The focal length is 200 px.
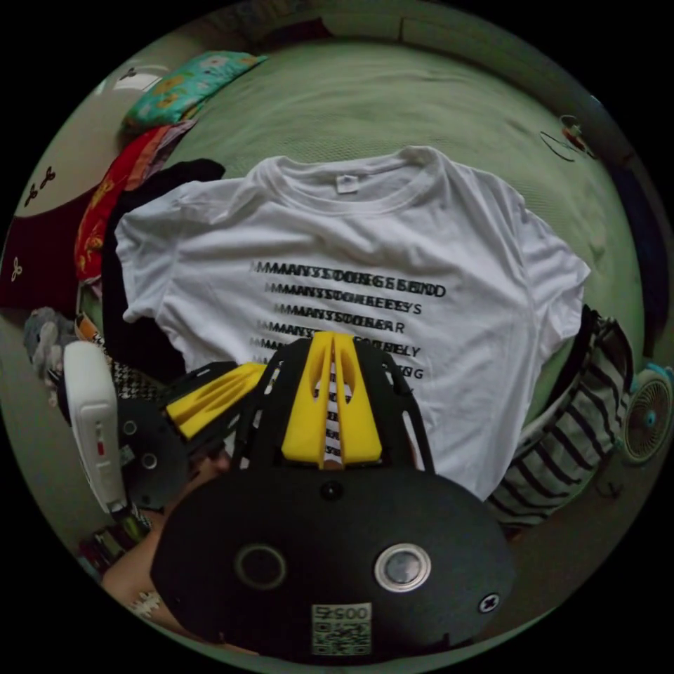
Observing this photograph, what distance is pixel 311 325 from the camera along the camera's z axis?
0.25 meters

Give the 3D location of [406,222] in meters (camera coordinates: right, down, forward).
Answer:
(0.087, -0.154, 0.218)

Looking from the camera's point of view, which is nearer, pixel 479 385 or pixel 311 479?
pixel 311 479

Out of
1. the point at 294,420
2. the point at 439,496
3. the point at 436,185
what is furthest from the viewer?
the point at 436,185

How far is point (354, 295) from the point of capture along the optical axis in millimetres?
239

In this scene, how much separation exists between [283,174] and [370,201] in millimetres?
135

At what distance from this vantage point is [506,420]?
0.692ft

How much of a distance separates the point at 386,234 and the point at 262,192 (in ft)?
0.60

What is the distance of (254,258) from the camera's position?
0.808 feet

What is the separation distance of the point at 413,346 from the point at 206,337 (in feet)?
0.96

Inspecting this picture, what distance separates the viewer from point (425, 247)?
0.696 ft

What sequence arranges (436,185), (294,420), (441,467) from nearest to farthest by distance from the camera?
(294,420) < (436,185) < (441,467)

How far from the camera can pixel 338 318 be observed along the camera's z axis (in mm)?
245

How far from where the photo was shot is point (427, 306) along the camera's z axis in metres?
0.23

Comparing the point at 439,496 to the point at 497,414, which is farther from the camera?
the point at 497,414

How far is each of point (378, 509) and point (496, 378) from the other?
26.9cm

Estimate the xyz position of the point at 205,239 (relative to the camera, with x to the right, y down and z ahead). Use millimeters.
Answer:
(-194, -147, 222)

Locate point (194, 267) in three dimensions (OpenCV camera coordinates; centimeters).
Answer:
(-21.4, -10.8, 23.0)

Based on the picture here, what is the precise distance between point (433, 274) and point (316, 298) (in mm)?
151

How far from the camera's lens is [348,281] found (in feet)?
0.79

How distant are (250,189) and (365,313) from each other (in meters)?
0.23

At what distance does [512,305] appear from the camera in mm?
204

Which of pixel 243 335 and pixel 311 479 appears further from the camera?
pixel 243 335
